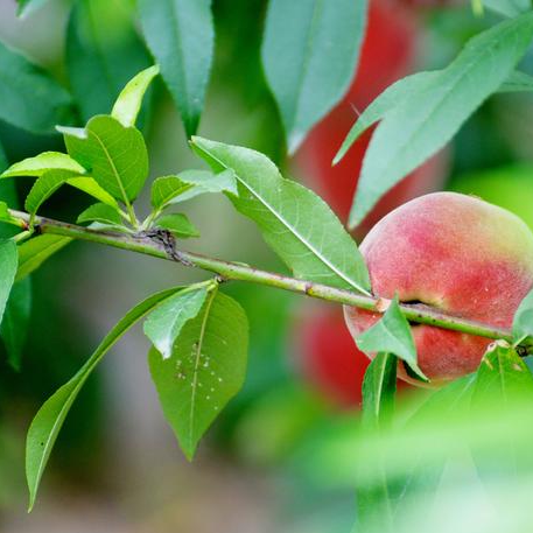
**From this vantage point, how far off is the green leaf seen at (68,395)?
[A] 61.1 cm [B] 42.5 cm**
A

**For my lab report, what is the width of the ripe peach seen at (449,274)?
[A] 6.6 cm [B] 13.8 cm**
A

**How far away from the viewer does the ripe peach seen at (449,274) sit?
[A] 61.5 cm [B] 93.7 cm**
A

